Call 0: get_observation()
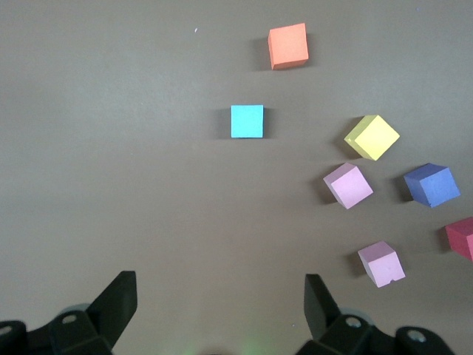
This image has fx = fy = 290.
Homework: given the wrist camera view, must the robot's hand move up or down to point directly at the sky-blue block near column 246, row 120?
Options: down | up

up

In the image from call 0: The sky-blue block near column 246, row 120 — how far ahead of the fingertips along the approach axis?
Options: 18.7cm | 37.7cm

37.7cm

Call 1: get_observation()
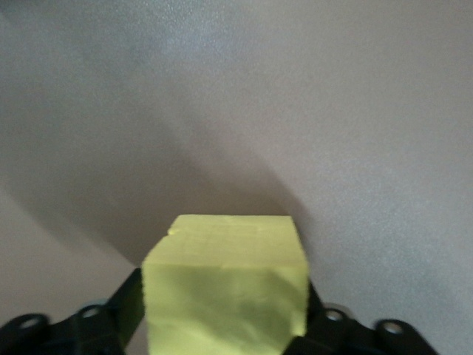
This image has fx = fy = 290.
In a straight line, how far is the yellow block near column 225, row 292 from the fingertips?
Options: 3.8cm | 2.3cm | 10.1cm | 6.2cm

6.2cm

